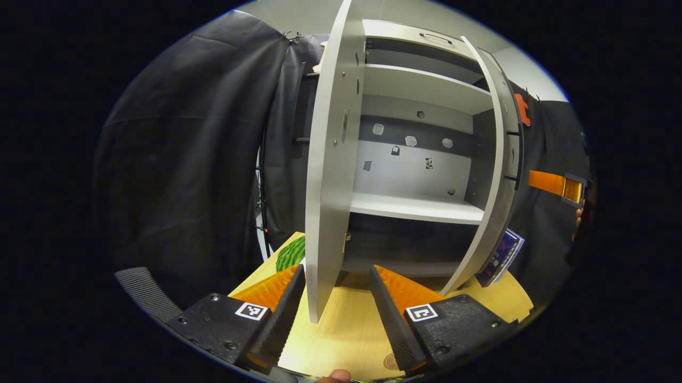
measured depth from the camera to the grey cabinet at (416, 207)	415 millimetres.
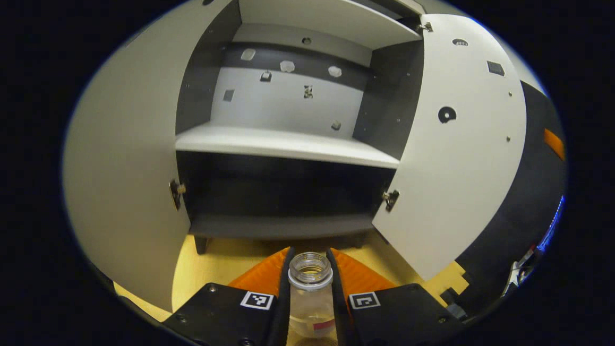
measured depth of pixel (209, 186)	394 millimetres.
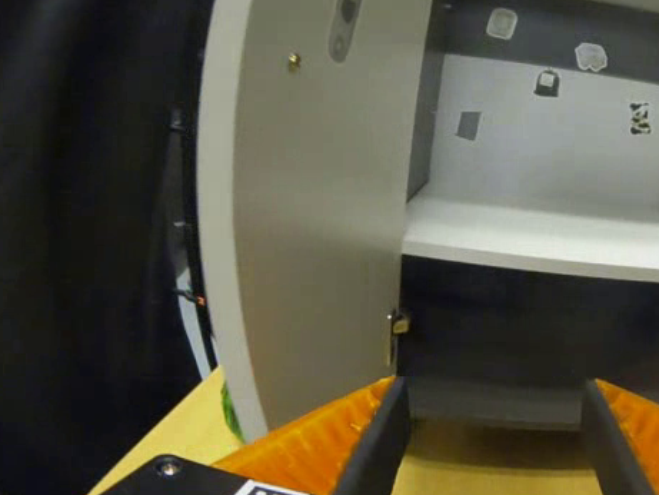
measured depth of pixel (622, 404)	111 millimetres.
